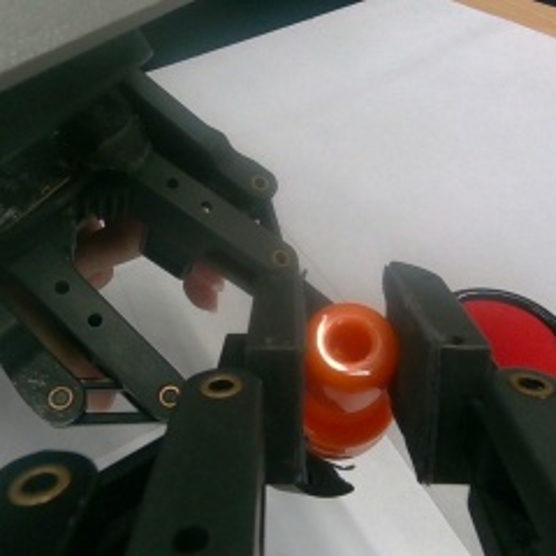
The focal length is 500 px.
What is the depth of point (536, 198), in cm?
27.9
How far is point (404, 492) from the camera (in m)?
0.178
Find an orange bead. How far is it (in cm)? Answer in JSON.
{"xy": [350, 355], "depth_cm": 9.5}
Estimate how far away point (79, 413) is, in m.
0.121
